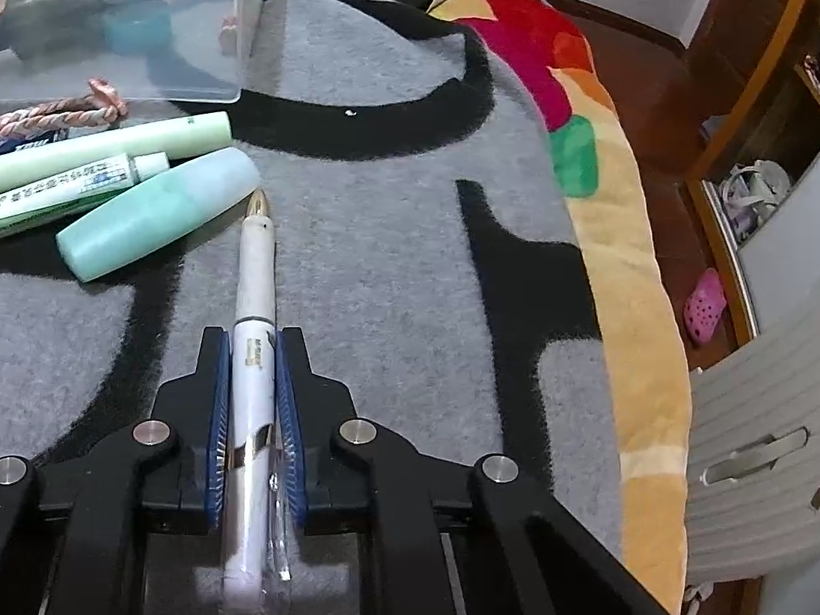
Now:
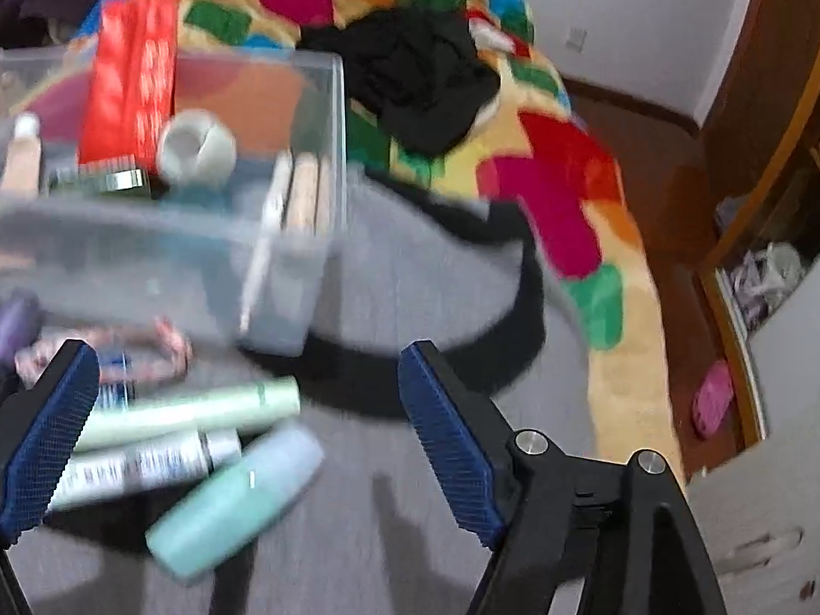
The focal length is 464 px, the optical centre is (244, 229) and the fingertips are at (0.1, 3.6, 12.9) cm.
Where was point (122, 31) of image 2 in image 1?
out of view
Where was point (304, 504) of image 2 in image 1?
[238, 225]
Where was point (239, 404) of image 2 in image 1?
[168, 128]
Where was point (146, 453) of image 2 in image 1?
[73, 173]
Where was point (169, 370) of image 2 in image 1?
[104, 118]
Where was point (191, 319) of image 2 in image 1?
[132, 90]
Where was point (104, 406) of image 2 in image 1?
[35, 146]
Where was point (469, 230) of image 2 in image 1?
[411, 26]
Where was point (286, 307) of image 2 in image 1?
[221, 58]
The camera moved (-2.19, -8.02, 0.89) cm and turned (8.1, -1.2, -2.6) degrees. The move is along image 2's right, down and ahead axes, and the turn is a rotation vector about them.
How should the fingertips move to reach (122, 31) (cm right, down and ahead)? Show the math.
Match in image 1: out of view, so can't triangulate
Depth ≈ 27.0 cm
Right of the camera ≈ -7.8 cm
Down from the camera ≈ -12.7 cm
From the fingertips = (right, down, depth) − fingertips = (-7.8, -12.7, 27.0) − (0.1, 3.6, 12.9) = (-7.9, -16.3, 14.1) cm
If I closed now, would that point be between the fingertips? no
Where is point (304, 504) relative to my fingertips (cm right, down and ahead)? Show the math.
Match in image 1: (238, 225)
Lens distortion: too large to triangulate
Depth ≈ 14.8 cm
Right of the camera ≈ 2.2 cm
Down from the camera ≈ 10.1 cm
From the fingertips = (right, down, depth) − fingertips = (2.2, 10.1, 14.8) − (0.1, 3.6, 12.9) = (2.1, 6.5, 1.9) cm
If I closed now, would that point be between the fingertips? no
